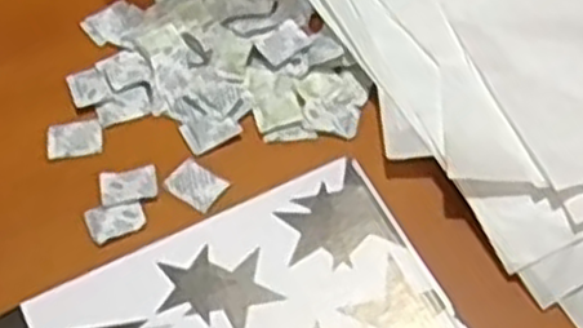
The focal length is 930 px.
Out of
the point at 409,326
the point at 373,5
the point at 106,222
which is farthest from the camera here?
the point at 373,5

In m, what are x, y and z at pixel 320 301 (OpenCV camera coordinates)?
(0.016, 0.074, 0.510)

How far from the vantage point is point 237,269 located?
524 mm

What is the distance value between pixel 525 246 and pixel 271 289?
0.196m

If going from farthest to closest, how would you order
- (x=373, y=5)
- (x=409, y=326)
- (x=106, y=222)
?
(x=373, y=5) → (x=106, y=222) → (x=409, y=326)

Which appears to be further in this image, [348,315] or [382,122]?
[382,122]

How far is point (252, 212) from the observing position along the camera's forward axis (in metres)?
0.542

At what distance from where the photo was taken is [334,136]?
687 mm

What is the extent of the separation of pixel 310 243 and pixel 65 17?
0.340m

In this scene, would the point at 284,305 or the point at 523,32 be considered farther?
the point at 523,32

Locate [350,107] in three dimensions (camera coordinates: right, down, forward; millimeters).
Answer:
(44, -42, 699)

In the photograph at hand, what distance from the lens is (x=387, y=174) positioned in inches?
26.10

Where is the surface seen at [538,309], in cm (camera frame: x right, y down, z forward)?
(16.0, 9.4, 61.0)

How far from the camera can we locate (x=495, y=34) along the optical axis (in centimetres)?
70.3

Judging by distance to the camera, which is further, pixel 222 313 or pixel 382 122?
pixel 382 122

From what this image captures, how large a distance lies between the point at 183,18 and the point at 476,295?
31.0 cm

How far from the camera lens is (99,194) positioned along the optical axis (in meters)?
0.664

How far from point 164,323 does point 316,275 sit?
0.284 feet

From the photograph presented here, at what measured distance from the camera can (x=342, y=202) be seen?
541mm

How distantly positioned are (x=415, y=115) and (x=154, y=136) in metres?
0.193

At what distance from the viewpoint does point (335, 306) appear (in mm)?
509

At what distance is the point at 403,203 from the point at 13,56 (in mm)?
324

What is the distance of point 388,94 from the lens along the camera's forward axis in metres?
0.679
